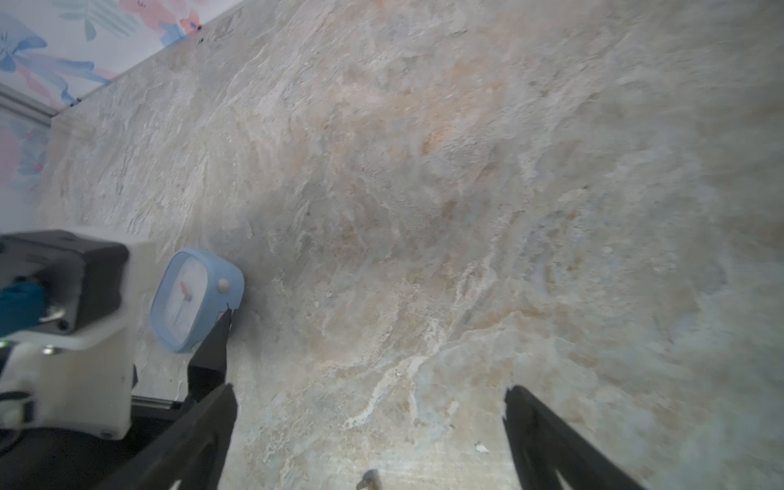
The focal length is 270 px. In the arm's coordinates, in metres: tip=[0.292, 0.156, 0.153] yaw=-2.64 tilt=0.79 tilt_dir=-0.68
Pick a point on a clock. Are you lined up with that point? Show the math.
Clock: pixel (202, 283)
Going straight down, the gripper lands at: (439, 354)
Gap right in the image ≈ -0.222 m
Gap up in the image ≈ 0.058 m
Image right, in the arm's axes = (cos(yaw), sin(yaw)) = (cos(-2.64), sin(-2.64)) = (-0.877, -0.481)
Image up, in the arm's axes = (-sin(yaw), cos(yaw)) = (0.481, -0.877)
Move = gap right * image right + gap up * image up = -0.222 * (-0.877, -0.481) + 0.058 * (0.481, -0.877) = (0.223, 0.056) m
New position = tip + move = (0.292, 0.156) + (0.223, 0.056) = (0.515, 0.212) m
Distance to move = sqrt(0.223^2 + 0.056^2) = 0.230 m
Lined up (within 0.02 m)? 0.230 >= 0.02, so no
